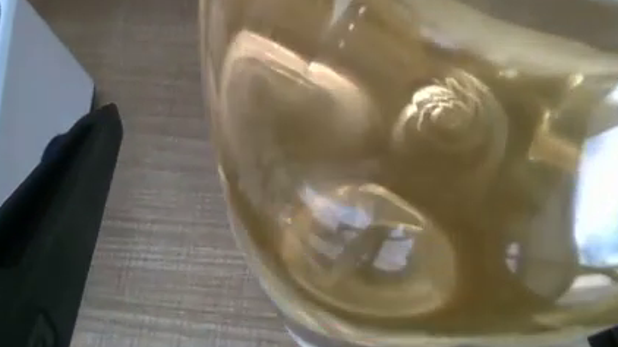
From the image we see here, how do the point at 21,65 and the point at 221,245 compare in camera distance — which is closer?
the point at 21,65

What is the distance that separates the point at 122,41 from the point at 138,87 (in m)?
0.028

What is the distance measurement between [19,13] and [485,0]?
0.605ft

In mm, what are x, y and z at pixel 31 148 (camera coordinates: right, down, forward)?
(-84, -8, 137)

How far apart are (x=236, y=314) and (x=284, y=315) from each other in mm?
17

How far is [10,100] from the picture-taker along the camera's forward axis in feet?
0.421

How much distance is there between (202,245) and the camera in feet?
0.589

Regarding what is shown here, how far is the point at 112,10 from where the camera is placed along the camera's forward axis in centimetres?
21.8

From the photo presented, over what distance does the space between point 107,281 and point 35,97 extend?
0.072m

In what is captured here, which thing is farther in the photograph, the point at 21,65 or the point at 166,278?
the point at 166,278

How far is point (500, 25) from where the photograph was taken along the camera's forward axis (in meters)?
0.205

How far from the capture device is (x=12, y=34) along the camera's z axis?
13.0cm

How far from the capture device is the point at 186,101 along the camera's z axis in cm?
20.3

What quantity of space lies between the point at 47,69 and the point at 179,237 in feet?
0.251

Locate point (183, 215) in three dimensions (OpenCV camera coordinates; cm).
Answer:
(-4.9, 1.6, 18.4)

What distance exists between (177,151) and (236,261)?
0.172 ft

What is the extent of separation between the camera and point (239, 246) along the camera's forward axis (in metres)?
0.179

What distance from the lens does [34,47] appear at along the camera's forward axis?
140 millimetres

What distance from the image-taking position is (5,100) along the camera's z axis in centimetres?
12.6

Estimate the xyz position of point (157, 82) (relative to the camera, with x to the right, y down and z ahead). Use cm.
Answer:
(-6.8, -4.1, 20.5)
